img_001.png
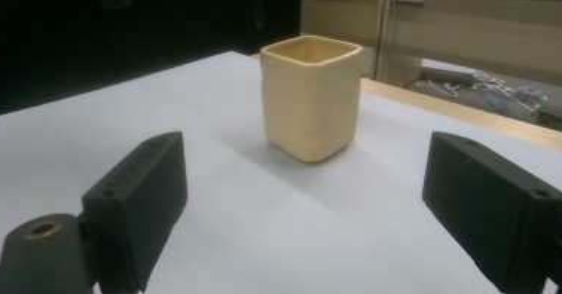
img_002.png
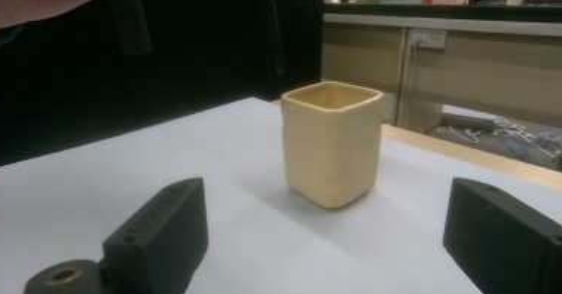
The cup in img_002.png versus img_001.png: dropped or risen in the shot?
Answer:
dropped
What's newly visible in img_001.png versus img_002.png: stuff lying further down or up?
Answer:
down
